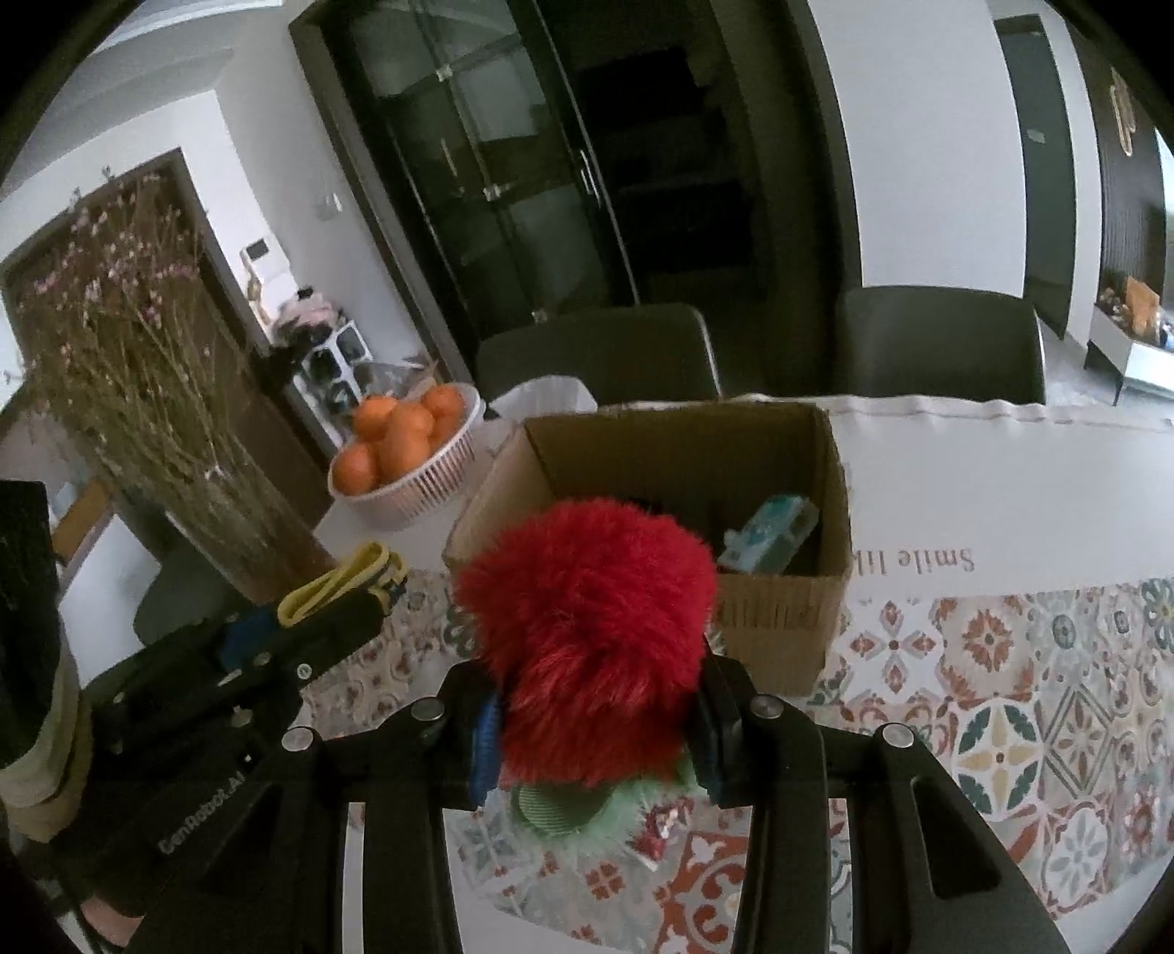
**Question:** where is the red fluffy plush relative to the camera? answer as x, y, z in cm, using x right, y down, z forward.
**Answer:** (-0.1, 1.9, 9.0)

